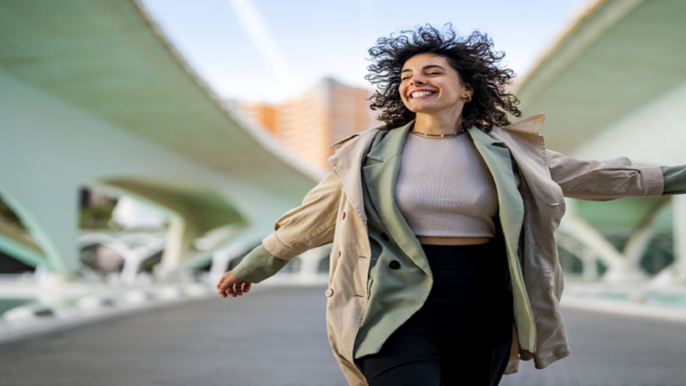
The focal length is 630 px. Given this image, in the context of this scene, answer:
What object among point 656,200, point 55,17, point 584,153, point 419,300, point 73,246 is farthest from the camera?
point 656,200

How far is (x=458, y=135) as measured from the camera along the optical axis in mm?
2589

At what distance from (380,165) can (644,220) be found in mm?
40939

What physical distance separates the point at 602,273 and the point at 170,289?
4606 centimetres

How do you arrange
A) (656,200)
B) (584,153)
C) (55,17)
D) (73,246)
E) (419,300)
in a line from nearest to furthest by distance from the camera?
(419,300)
(55,17)
(73,246)
(584,153)
(656,200)

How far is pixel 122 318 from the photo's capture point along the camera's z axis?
12.1 m

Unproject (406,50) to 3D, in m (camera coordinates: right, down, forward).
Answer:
(0.27, -0.62, 2.73)

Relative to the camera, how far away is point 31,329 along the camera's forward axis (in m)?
9.19

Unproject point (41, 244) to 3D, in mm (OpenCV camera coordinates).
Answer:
(-10165, 1727, 21136)

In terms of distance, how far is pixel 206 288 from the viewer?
23.0 metres

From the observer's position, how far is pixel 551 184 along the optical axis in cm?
238

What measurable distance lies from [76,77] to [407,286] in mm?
17433

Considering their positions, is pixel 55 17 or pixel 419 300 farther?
pixel 55 17

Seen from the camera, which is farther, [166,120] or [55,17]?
[166,120]

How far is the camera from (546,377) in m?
5.98

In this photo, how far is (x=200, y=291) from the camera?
71.8 ft

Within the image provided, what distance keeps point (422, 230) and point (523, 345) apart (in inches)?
22.8

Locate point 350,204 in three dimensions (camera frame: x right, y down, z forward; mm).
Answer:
(28, 43, 2379)

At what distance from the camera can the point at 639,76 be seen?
18.0m

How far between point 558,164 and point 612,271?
3972 centimetres

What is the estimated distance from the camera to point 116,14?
13.4m

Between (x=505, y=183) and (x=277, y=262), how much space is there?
1.02 metres
